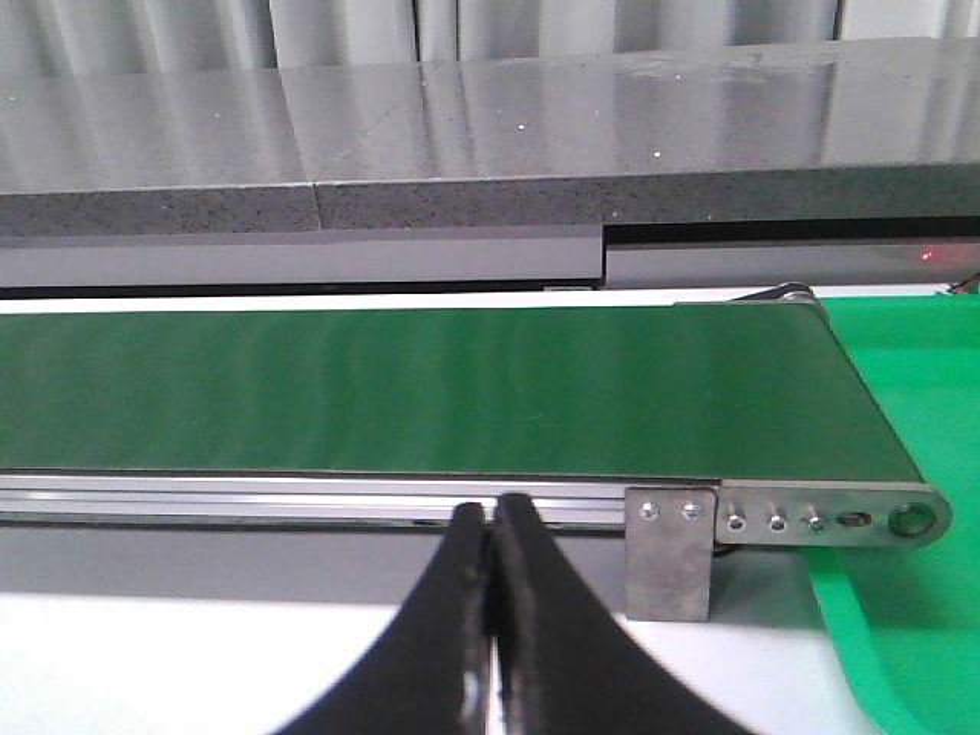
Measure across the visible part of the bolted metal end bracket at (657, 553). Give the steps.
Actual size: about 3.3 cm
Endpoints: (627, 553), (712, 553)
Apparent size = 712 - 627 = 85 px
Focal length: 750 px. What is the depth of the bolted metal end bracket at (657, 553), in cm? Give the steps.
Depth = focal length * actual size / apparent size = 750 * 3.3 / 85 = 29.1 cm
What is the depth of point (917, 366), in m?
0.468
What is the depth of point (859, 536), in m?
0.280
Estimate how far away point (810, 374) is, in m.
0.344
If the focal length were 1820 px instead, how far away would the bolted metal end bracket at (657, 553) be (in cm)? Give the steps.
Depth = focal length * actual size / apparent size = 1820 * 3.3 / 85 = 70.7 cm
